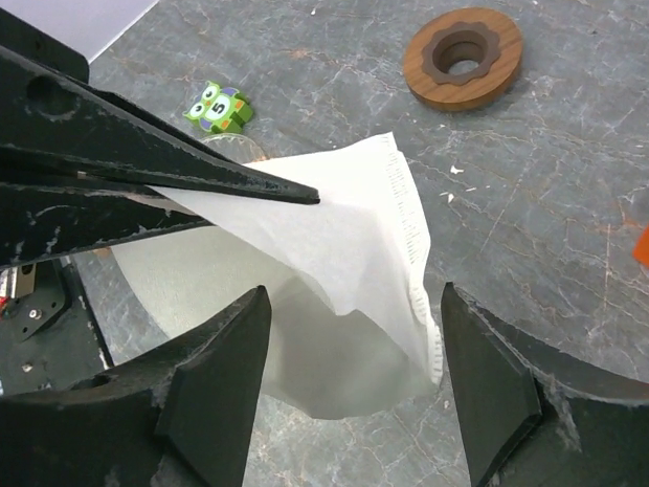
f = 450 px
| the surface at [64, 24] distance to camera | 25.5 inches. |
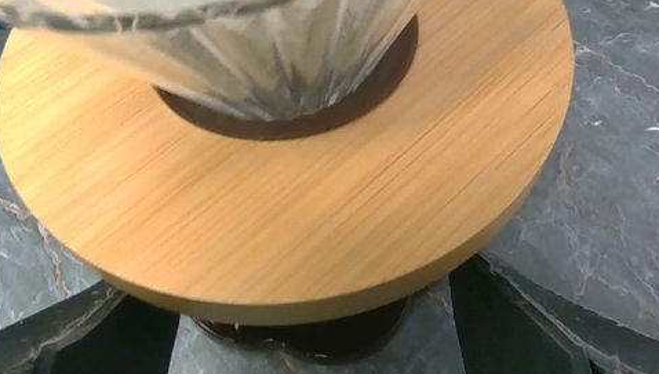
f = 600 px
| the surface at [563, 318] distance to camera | 3.7 inches. |
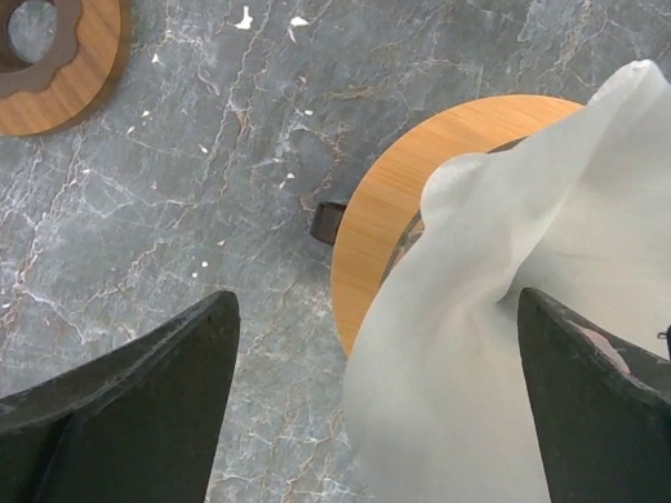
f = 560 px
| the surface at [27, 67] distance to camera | 10.4 inches. |
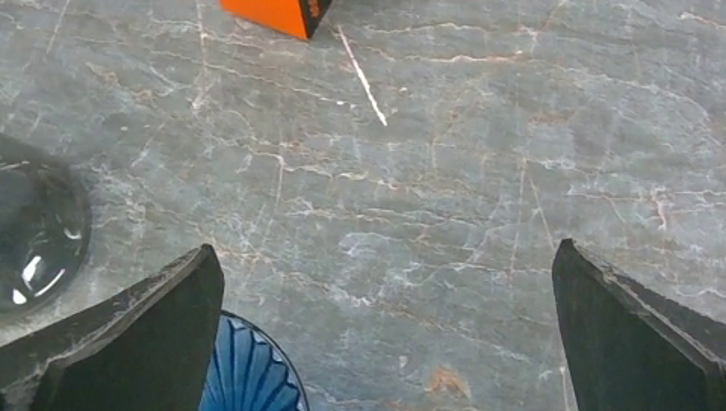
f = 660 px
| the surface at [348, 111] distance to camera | 13.8 inches. |
